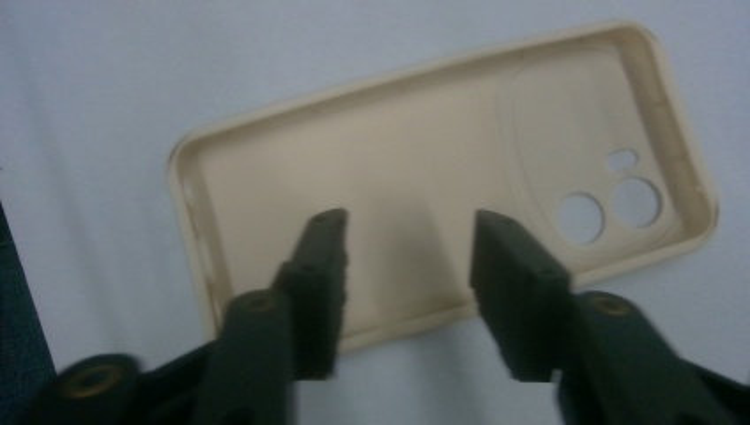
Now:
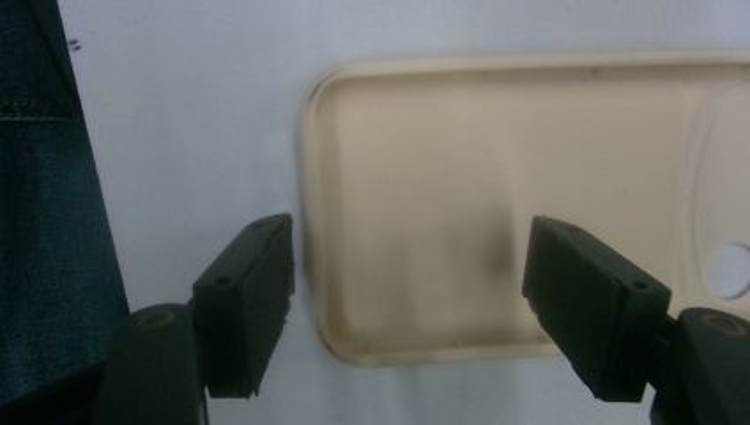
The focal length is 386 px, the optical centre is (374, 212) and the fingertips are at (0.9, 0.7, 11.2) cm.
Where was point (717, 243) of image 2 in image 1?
[556, 197]
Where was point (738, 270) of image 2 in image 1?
[587, 216]
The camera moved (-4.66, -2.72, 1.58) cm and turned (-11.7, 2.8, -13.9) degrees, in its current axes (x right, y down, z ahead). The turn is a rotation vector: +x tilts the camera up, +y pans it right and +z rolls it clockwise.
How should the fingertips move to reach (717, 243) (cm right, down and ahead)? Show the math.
Same point in image 1: (556, 197)
Lens distortion: small
With the camera's turn undone = (556, 197) rotated by (11.7, -2.8, 13.9) degrees = (544, 161)
Parallax in x = 544 - 717 = -173 px
Pixels from centre = 544 - 374 = 170 px
Depth = (focal length * move right - pixels from centre * move ahead) / parallax = (386 * (-4.66) - 170 * 1.58) / (-173) = (-1798.76 - 268.6) / (-173) = -2067.36 / (-173) = 12.0 cm
Right of the camera = (x - centre x) * depth / focal length = (717 - 374) * 12.0 / 386 = 10.7 cm
Down from the camera = (y - centre y) * depth / focal length = (243 - 212) * 12.0 / 386 = 1.0 cm
Offset = (right, down, depth) - fingertips = (10.7, 1.0, 12.0) - (0.9, 0.7, 11.2) = (9.8, 0.3, 0.8) cm
If I closed now, would that point be between the fingertips? no
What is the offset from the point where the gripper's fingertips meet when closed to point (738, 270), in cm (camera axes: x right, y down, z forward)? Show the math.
Same point in image 1: (587, 216)
Lens distortion: small
With the camera's turn undone = (587, 216) rotated by (11.7, -2.8, 13.9) degrees = (567, 186)
Parallax in x = 567 - 738 = -171 px
Pixels from centre = 567 - 374 = 193 px
Depth = (focal length * move right - pixels from centre * move ahead) / parallax = (386 * (-4.66) - 193 * 1.58) / (-171) = (-1798.76 - 304.94) / (-171) = -2103.7 / (-171) = 12.3 cm
Right of the camera = (x - centre x) * depth / focal length = (738 - 374) * 12.3 / 386 = 11.6 cm
Down from the camera = (y - centre y) * depth / focal length = (270 - 212) * 12.3 / 386 = 1.8 cm
Offset = (right, down, depth) - fingertips = (11.6, 1.8, 12.3) - (0.9, 0.7, 11.2) = (10.7, 1.1, 1.1) cm
If I closed now, would that point be between the fingertips? no
